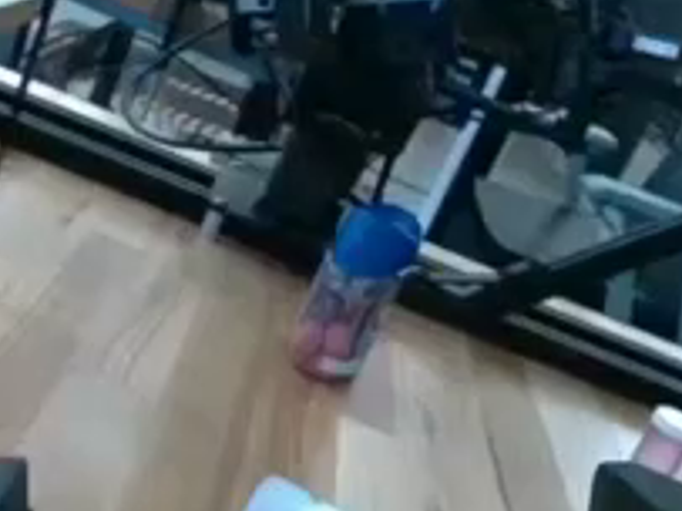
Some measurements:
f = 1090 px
The surface at column 455, row 38 has a depth from the camera of 23 in.
The actual distance between the surface at column 38, row 183 and the surface at column 495, row 28 is close to 12 in.
Seen from the camera, the surface at column 273, row 186 lies at a depth of 29 in.
Of the surface at column 495, row 28 and the surface at column 428, row 310, the camera is closer to the surface at column 495, row 28.
As far as I can tell, the surface at column 38, row 183 is 27 in from the camera.
The surface at column 640, row 489 sits 4 in from the camera.
The depth at the surface at column 361, row 448 is 21 in.
